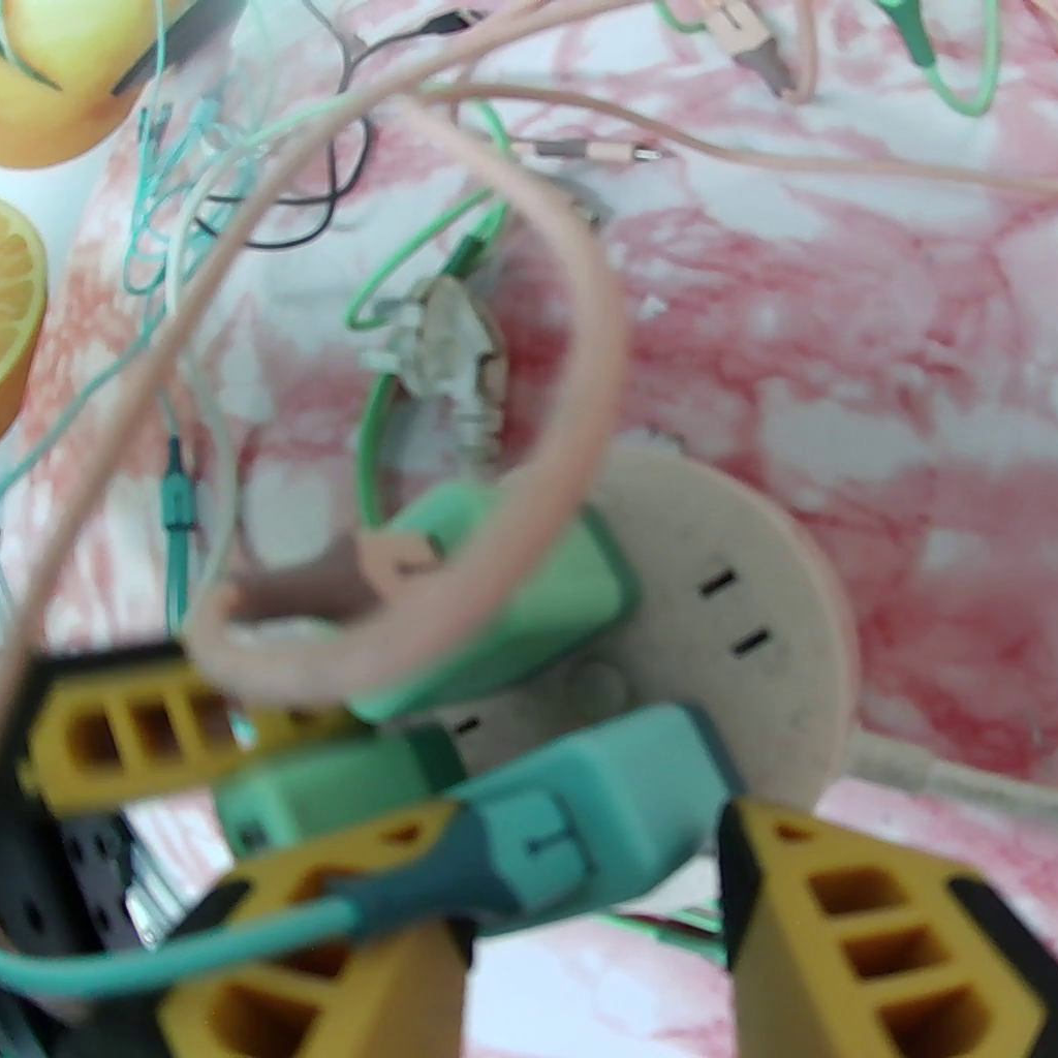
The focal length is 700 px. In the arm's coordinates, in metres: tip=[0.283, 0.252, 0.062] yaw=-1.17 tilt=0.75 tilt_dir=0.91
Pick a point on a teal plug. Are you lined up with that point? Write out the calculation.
Teal plug: at (612, 790)
Where the gripper would land, going straight down: (616, 845)
Error right in the picture ≈ 0.002 m
Error up in the picture ≈ 0.010 m
Picture right, in the arm's axes = (cos(yaw), sin(yaw)) = (cos(-1.17), sin(-1.17)) = (0.390, -0.921)
Picture up, in the arm's axes = (-sin(yaw), cos(yaw)) = (0.921, 0.390)
Move = error right * picture right + error up * picture up = 0.002 * (0.390, -0.921) + 0.010 * (0.921, 0.390) = (0.010, 0.002) m
Goal = tip + move = (0.283, 0.252) + (0.010, 0.002) = (0.293, 0.254) m
Length of the move = sqrt(0.010^2 + 0.002^2) = 0.010 m
Lined up (within 0.02 m)? 0.010 < 0.02, so yes
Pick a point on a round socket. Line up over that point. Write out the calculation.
Round socket: at (746, 589)
Where the gripper would land, going straight down: (616, 845)
Error right in the picture ≈ 0.011 m
Error up in the picture ≈ 0.038 m
Picture right, in the arm's axes = (cos(yaw), sin(yaw)) = (cos(-1.17), sin(-1.17)) = (0.390, -0.921)
Picture up, in the arm's axes = (-sin(yaw), cos(yaw)) = (0.921, 0.390)
Move = error right * picture right + error up * picture up = 0.011 * (0.390, -0.921) + 0.038 * (0.921, 0.390) = (0.039, 0.005) m
Goal = tip + move = (0.283, 0.252) + (0.039, 0.005) = (0.322, 0.257) m
Length of the move = sqrt(0.039^2 + 0.005^2) = 0.039 m
Lined up before the move (within 0.02 m)? 0.039 >= 0.02, so no
